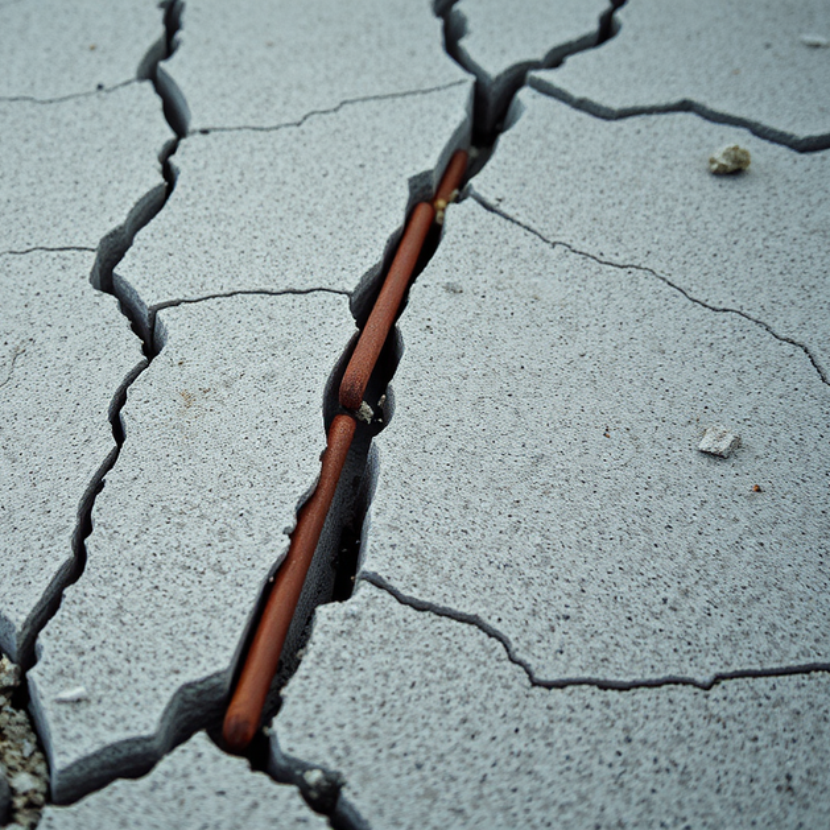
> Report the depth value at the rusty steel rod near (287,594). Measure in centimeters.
Approximately 57.8 cm.
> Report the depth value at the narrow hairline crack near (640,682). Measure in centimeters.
Approximately 55.4 cm.
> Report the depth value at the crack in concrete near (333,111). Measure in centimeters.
Approximately 92.0 cm.
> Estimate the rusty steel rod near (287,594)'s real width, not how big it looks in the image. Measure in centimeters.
About 1.6 cm.
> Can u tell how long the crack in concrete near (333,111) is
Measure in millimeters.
About 266 mm.
